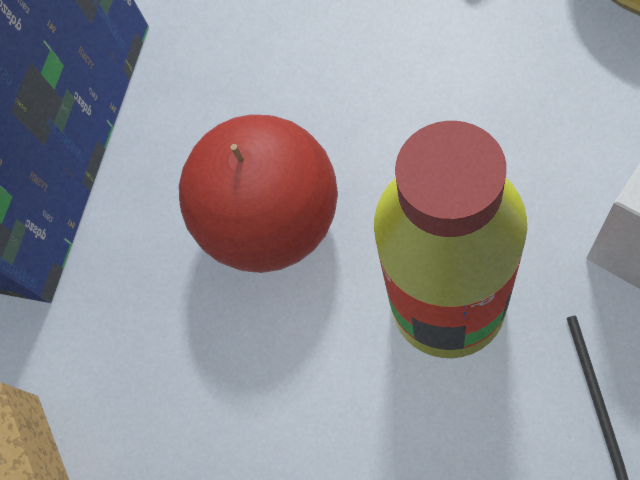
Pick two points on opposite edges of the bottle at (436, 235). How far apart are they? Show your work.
True size ≈ 4.7 cm
Edge pixels: (374, 218), (520, 258)
Size in pixels = sqrt((520 - 374)^2 + (258 - 218)^2) = 151 px
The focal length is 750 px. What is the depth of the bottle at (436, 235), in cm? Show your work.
Distance = focal length * true size / size in pixels = 750 * 4.7 / 151 = 23.3 cm
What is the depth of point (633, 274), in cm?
29.9
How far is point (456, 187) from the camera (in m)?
0.201
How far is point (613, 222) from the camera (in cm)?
27.4
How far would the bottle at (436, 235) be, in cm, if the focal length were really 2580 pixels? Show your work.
Distance = focal length * true size / size in pixels = 2580 * 4.7 / 151 = 80.3 cm
